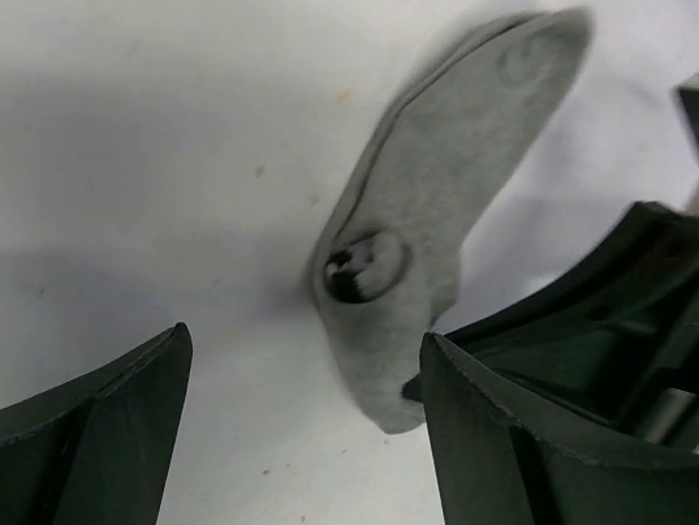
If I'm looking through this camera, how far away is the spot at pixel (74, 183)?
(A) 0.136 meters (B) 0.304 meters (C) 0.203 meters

(A) 0.136 meters

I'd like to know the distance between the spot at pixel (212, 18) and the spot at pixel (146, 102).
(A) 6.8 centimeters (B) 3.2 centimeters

(B) 3.2 centimeters

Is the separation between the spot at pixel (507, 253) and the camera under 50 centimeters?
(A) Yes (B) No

(A) Yes

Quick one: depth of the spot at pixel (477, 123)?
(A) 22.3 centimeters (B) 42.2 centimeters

(A) 22.3 centimeters

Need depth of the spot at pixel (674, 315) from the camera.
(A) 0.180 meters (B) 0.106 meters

(A) 0.180 meters

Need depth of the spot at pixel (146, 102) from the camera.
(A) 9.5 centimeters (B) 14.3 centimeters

(B) 14.3 centimeters

